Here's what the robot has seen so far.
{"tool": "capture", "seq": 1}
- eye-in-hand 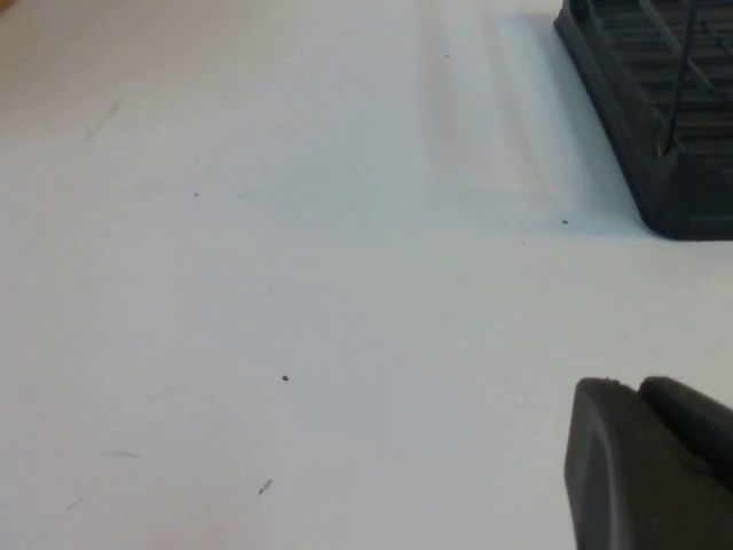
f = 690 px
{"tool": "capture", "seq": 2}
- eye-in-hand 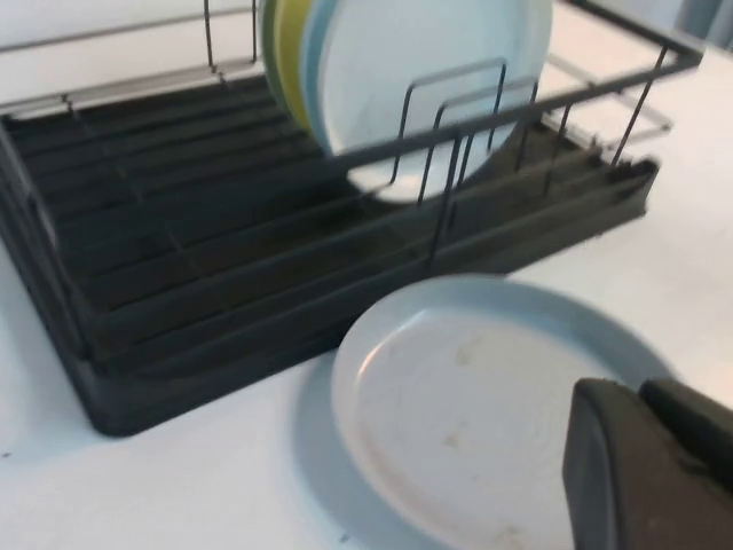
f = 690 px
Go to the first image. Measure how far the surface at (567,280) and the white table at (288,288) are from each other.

about 12.3 cm

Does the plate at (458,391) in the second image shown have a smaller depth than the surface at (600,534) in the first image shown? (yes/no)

no

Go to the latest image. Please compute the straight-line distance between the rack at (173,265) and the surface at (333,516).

about 19.0 cm

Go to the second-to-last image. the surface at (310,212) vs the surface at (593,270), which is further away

the surface at (310,212)

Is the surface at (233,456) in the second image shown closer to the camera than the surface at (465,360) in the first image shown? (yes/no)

no

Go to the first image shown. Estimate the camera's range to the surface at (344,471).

about 24.2 cm

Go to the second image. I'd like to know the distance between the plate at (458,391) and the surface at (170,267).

about 19.0 cm

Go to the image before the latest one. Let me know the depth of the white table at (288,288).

about 31.3 cm

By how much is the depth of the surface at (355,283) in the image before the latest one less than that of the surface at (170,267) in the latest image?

11.7 cm

